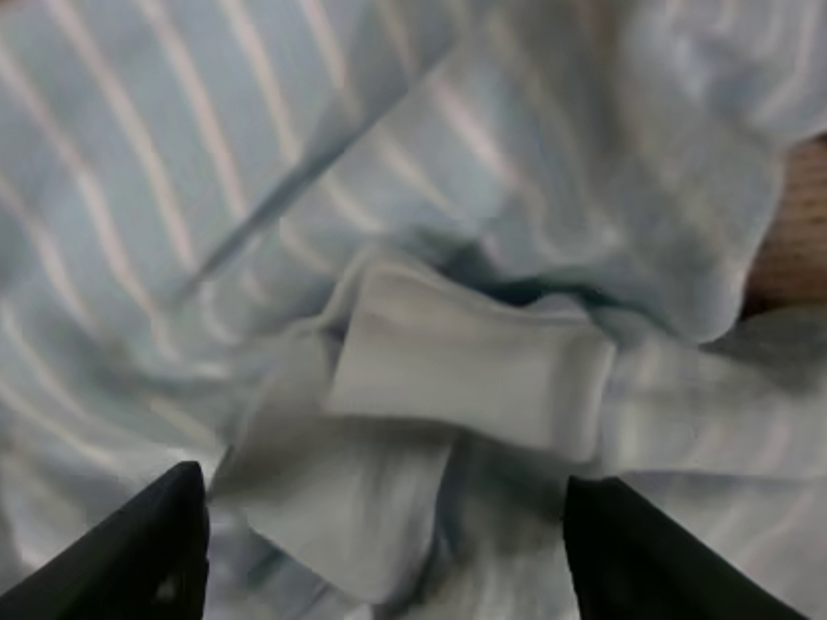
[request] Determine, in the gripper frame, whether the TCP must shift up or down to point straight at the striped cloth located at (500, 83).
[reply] up
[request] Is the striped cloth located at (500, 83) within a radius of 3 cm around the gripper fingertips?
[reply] no
